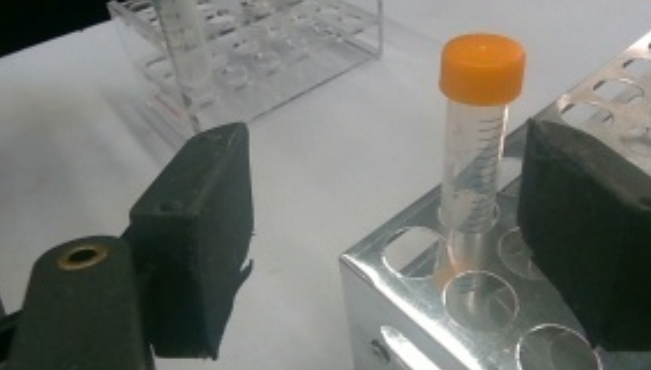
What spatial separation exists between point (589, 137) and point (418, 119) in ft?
0.73

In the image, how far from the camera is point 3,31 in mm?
918

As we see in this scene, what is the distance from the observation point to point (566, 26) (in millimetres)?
379

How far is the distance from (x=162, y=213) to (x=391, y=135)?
24.1 centimetres

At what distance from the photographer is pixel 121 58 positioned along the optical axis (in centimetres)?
40.2

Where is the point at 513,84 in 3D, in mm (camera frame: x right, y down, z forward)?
(47, -25, 122)

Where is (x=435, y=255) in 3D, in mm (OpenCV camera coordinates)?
(32, 21, 147)

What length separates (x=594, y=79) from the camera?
0.20 m

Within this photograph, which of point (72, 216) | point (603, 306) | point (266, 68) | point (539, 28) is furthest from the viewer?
point (539, 28)

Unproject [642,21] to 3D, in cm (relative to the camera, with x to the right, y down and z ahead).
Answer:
(24.9, -12.8, 37.4)

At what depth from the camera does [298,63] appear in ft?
1.09

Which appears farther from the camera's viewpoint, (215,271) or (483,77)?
(483,77)

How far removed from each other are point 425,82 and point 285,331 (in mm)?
201

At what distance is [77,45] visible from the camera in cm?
42.5

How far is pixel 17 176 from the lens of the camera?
0.31 metres

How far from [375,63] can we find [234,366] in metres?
0.23

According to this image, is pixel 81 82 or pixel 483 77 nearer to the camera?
pixel 483 77

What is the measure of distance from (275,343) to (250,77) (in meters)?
0.16

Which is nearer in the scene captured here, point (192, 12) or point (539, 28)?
point (192, 12)

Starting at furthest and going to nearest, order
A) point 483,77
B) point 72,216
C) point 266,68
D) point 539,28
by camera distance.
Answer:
point 539,28 > point 266,68 > point 72,216 > point 483,77

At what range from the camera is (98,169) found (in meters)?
0.31

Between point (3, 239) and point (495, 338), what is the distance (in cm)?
25.9

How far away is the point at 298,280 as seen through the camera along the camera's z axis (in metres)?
0.23
